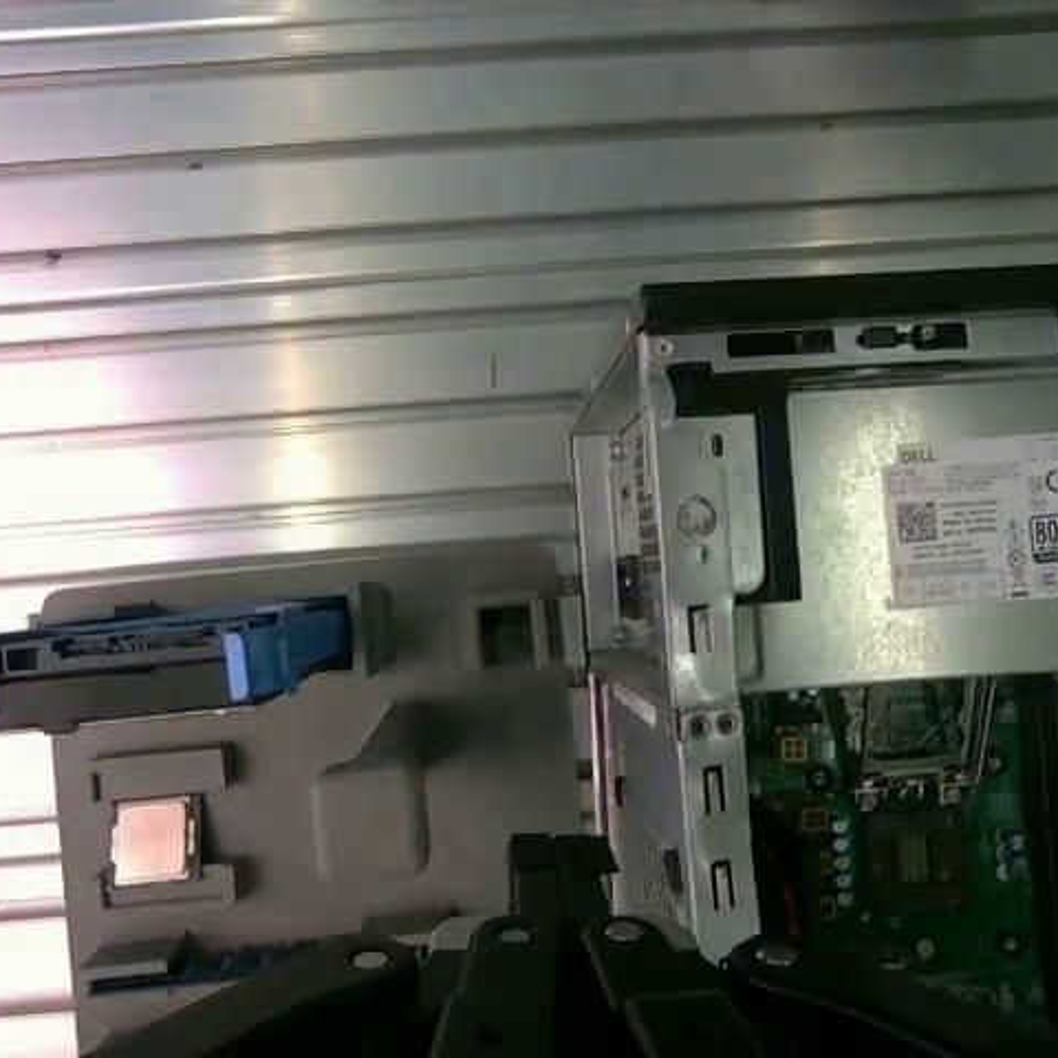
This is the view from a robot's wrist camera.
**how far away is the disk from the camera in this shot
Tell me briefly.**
Maybe 221 mm.

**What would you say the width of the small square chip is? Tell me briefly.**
35 mm wide.

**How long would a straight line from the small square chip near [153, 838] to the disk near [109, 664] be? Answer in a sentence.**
It comes to 167 mm.

